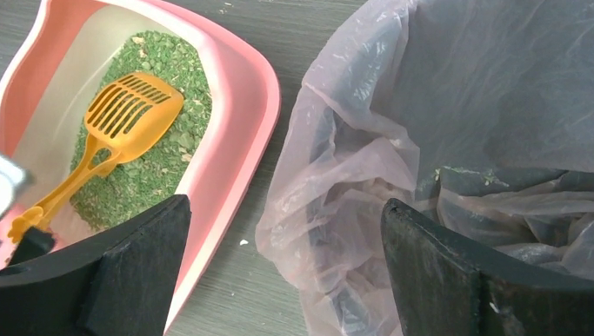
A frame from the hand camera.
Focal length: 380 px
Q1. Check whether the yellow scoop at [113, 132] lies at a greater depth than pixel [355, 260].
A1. Yes

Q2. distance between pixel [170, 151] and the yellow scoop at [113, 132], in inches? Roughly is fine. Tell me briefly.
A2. Straight-line distance, pixel [170, 151] to the yellow scoop at [113, 132]: 3 in.

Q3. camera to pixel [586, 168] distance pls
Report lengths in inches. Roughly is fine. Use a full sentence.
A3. The distance from the camera to pixel [586, 168] is 10 in.

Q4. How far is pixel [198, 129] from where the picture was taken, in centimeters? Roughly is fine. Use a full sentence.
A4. In this image, the depth of pixel [198, 129] is roughly 45 cm.

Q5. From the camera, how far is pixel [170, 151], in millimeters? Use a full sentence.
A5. The depth of pixel [170, 151] is 460 mm.

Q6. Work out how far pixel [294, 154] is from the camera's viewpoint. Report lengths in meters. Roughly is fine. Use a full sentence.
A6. Pixel [294, 154] lies at roughly 0.18 m from the camera.

